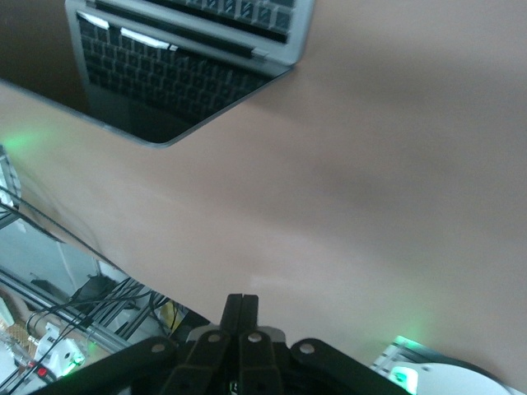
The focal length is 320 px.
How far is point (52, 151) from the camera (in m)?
0.58
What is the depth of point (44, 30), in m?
0.27
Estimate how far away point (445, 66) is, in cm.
26.4
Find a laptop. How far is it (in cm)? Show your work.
Pixel: (165, 65)
Endpoints: (79, 73), (286, 73)
Size in the image = 286 - 79 = 207 px
Physical size: about 17.7 cm
Distance = focal length * physical size / size in the image = 320 * 17.7 / 207 = 27.4 cm
